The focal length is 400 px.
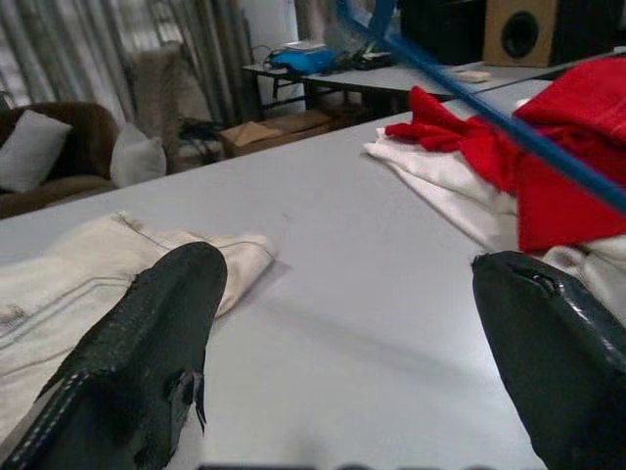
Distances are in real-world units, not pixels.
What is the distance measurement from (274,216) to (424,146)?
0.23m

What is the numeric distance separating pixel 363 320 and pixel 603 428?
0.22 metres

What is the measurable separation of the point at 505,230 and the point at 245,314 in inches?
9.18

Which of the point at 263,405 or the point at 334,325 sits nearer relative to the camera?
the point at 263,405

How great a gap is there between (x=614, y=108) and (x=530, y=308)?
0.28 meters

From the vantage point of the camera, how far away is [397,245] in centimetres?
35.6

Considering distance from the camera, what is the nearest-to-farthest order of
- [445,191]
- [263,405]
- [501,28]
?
[263,405] → [445,191] → [501,28]

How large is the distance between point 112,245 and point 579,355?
0.938 ft

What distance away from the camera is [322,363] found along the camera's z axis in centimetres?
24.9

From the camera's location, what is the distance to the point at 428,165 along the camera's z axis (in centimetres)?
48.6

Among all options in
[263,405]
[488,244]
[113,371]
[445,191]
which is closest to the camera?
[113,371]

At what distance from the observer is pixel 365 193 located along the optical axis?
466 mm

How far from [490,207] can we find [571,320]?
0.35m

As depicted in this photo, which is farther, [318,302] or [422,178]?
[422,178]

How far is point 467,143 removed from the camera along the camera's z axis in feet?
1.61

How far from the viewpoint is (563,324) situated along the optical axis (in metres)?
0.07

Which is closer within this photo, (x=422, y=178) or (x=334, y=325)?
(x=334, y=325)

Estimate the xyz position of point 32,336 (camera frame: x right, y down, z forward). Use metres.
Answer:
(-0.148, 0.053, 0.211)

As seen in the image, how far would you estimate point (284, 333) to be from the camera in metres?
0.28

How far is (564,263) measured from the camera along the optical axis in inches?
10.47

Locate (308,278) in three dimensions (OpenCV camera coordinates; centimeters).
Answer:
(-0.3, 3.4, 33.0)

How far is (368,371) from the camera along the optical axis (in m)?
0.24

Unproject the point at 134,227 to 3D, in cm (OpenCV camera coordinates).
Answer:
(-16.9, -0.9, 37.8)
